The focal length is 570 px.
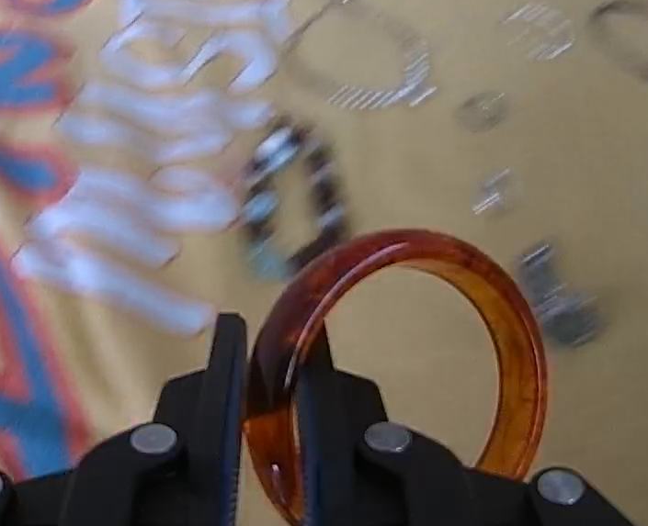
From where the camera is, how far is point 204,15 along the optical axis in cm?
32.4

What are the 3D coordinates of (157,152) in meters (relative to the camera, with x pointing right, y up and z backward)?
(-0.083, 0.054, -0.270)

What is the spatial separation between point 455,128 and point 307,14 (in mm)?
123

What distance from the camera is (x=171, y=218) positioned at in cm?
25.2

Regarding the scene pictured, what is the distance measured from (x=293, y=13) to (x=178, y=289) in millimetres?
192

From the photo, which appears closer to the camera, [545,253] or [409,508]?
[409,508]

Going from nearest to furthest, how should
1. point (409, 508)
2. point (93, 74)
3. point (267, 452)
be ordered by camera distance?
1. point (409, 508)
2. point (267, 452)
3. point (93, 74)

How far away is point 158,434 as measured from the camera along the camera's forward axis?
0.251 ft

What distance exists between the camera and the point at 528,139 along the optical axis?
26.7cm

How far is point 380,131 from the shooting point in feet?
0.901

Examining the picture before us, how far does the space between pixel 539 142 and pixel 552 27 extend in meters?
0.095

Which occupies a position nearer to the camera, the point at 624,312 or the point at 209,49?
the point at 624,312

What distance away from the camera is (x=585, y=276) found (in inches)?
9.11

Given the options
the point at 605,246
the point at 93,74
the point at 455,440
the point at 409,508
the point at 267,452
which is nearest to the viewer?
the point at 409,508

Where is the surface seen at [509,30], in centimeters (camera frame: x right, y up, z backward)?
(11.4, 13.4, -30.3)

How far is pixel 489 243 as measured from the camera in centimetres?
24.2

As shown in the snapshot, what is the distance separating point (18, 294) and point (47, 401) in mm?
56

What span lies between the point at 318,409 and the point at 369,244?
0.045 metres

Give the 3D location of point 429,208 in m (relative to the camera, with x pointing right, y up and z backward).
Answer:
(0.048, 0.024, -0.253)

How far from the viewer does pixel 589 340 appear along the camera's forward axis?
0.218m

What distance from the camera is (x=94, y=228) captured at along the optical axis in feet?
0.806

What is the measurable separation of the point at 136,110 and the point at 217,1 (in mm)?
101

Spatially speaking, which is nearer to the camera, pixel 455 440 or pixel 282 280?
pixel 455 440
